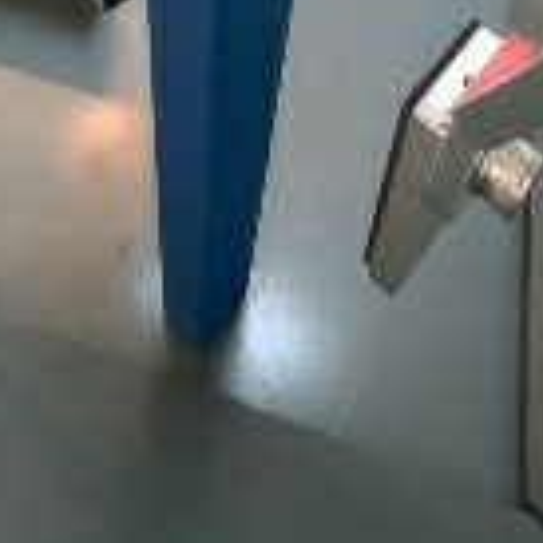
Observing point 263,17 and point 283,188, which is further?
point 283,188

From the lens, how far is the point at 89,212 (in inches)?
10.05

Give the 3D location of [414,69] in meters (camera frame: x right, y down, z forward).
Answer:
(0.069, -0.074, 0.301)

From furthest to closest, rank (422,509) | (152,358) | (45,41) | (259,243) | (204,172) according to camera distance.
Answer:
(45,41) > (259,243) > (152,358) > (422,509) > (204,172)

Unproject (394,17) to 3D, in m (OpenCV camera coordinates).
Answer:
(0.062, -0.096, 0.312)

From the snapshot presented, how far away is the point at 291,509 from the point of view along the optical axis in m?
0.188

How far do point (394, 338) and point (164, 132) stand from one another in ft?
0.423

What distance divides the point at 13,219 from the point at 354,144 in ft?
0.496

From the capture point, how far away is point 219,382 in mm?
238

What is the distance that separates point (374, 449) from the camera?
0.235m

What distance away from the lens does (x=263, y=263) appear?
0.257 metres

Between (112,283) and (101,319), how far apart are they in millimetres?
12

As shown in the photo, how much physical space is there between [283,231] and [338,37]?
8.9 centimetres

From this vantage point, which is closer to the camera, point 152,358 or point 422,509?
point 422,509

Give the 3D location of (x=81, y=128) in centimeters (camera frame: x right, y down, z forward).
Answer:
(-8.5, -4.8, 26.9)

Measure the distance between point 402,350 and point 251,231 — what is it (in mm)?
76

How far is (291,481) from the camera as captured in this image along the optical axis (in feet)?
0.650

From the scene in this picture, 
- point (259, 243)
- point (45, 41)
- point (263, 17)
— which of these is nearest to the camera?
point (263, 17)

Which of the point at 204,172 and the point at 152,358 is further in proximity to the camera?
the point at 152,358

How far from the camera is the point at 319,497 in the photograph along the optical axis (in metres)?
0.197

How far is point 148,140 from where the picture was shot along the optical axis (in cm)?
27.1

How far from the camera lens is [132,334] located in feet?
0.787

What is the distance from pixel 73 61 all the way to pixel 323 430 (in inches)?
6.66
